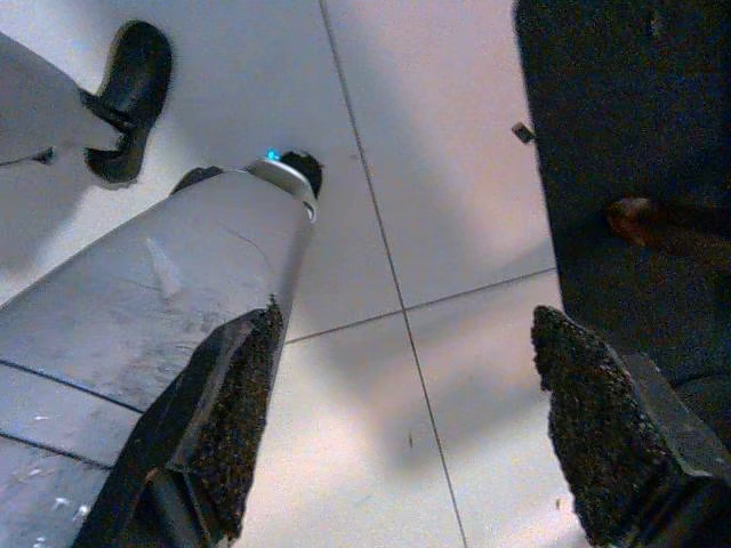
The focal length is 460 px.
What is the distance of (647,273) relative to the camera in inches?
27.26

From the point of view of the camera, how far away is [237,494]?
8.3cm

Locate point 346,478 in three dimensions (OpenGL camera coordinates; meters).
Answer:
(-0.031, -0.344, -0.753)

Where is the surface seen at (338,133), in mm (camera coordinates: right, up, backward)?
(-35, 176, -602)

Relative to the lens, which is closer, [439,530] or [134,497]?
[134,497]

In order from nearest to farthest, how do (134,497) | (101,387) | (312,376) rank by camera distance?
(134,497)
(101,387)
(312,376)

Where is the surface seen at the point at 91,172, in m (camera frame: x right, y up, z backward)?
(-0.344, 0.120, -0.579)

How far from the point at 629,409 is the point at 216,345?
73 millimetres

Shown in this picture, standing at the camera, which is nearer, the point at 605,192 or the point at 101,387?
the point at 101,387

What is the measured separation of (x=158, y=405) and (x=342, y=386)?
654mm

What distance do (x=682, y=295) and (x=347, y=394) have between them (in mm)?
532

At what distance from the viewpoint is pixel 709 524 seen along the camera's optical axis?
0.237 feet

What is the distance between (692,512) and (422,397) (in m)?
0.678

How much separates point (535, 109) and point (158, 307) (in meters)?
0.615

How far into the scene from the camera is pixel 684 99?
62.6 centimetres

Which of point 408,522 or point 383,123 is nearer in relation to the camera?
point 383,123

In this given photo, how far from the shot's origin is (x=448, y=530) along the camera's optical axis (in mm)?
795

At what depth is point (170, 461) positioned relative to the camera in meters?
0.066

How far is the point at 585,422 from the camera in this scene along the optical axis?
0.089 metres

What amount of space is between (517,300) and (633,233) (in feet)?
0.586

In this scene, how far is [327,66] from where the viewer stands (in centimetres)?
58.0

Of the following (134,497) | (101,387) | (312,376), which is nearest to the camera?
(134,497)

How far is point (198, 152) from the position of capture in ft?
1.933
